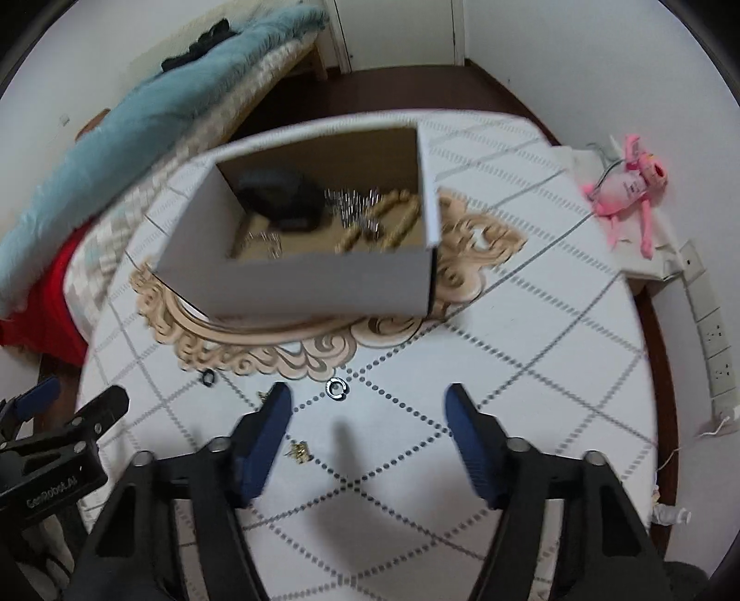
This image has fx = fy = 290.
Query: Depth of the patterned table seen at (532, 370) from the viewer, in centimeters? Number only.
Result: 15.5
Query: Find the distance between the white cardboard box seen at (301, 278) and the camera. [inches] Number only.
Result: 5.8
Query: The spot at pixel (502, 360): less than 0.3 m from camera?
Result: yes
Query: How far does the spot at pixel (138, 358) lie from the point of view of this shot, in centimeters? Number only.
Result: 20.5
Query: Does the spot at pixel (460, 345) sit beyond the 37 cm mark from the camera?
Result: no
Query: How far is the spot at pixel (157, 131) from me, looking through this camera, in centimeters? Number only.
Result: 33.6
